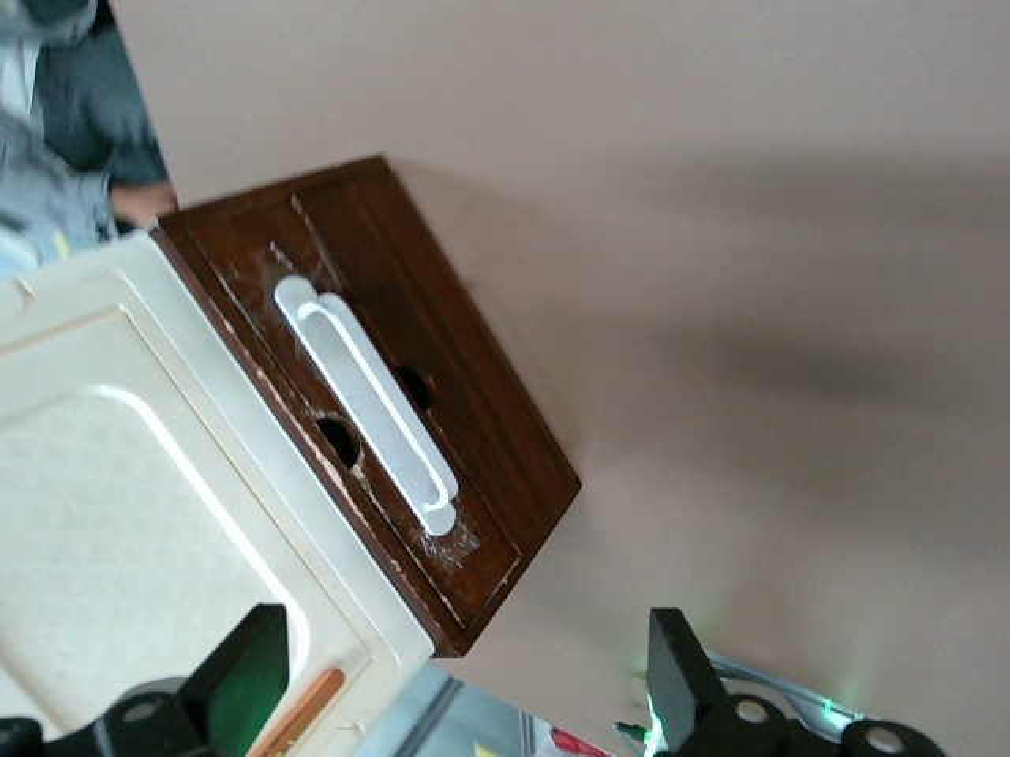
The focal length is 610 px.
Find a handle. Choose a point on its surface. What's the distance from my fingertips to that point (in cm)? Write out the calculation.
Where the fingertips would meet: at (464, 583), depth: about 16.3 cm
Handle: at (324, 324), depth: about 41.8 cm
Ahead = object depth - fingertip depth = 41.8 - 16.3 = 25.5 cm
Right of the fingertips: about -11.5 cm
Down from the fingertips: about -9.6 cm
Distance = sqrt(ahead^2 + right^2 + down^2) = sqrt(25.5^2 + (-11.5)^2 + (-9.6)^2) = 29.6 cm
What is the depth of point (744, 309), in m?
0.429
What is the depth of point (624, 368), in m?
0.504
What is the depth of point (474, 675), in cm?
91.8
